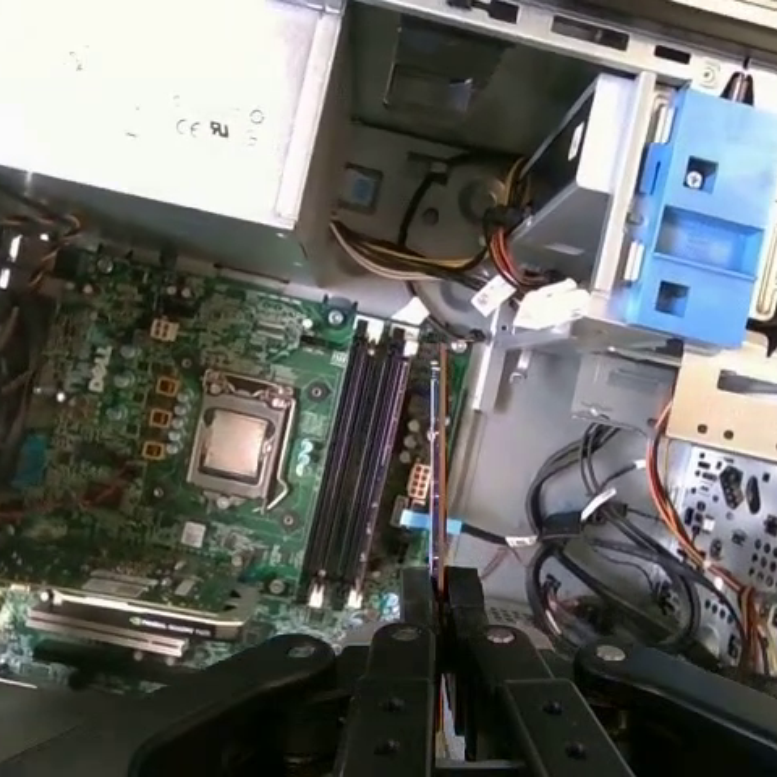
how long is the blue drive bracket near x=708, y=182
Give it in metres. 0.081 metres
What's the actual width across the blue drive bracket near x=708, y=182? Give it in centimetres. 4.4 centimetres
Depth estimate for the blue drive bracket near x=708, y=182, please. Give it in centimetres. 21.9 centimetres
